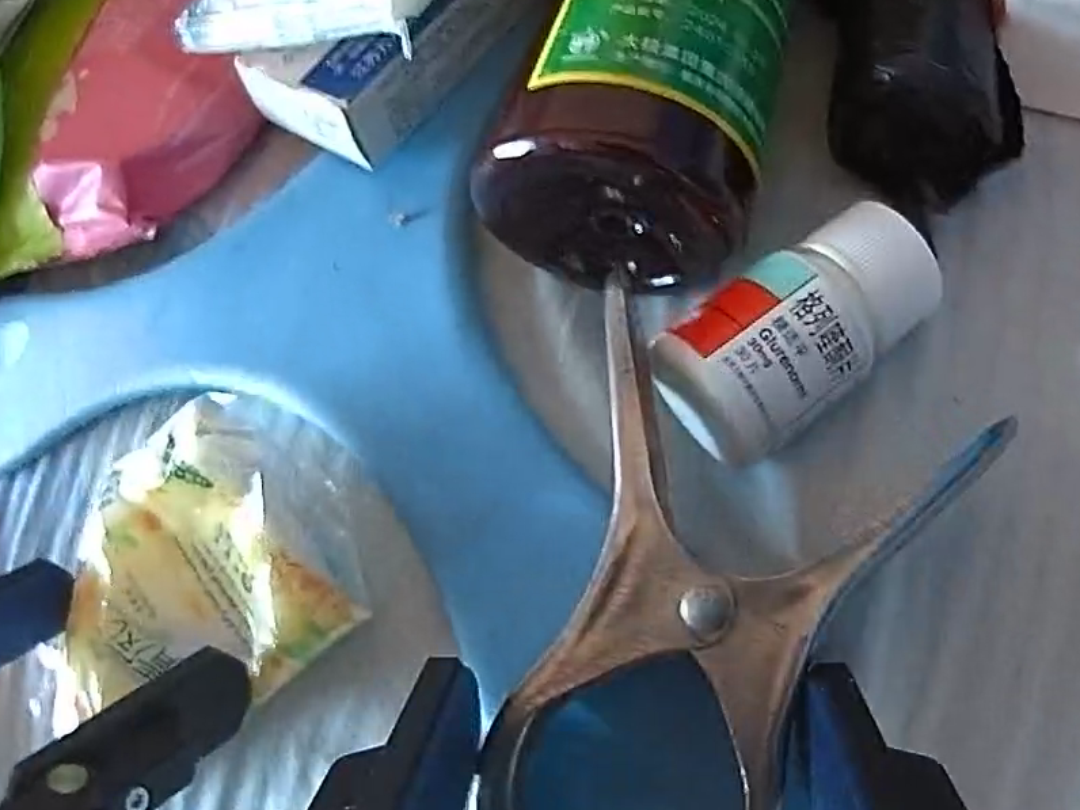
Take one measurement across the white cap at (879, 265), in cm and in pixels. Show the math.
Physical size: about 2.4 cm
Edge pixels: (840, 213), (921, 320)
Size in the image = sqrt((921 - 840)^2 + (320 - 213)^2) = 134 px
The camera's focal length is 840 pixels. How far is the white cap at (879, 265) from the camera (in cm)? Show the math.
Distance from the camera = focal length * physical size / size in the image = 840 * 2.4 / 134 = 15.0 cm
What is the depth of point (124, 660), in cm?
14.7
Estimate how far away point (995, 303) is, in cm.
15.1
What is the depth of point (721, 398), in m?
0.14
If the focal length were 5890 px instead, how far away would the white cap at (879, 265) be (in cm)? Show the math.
Distance from the camera = focal length * physical size / size in the image = 5890 * 2.4 / 134 = 105.5 cm
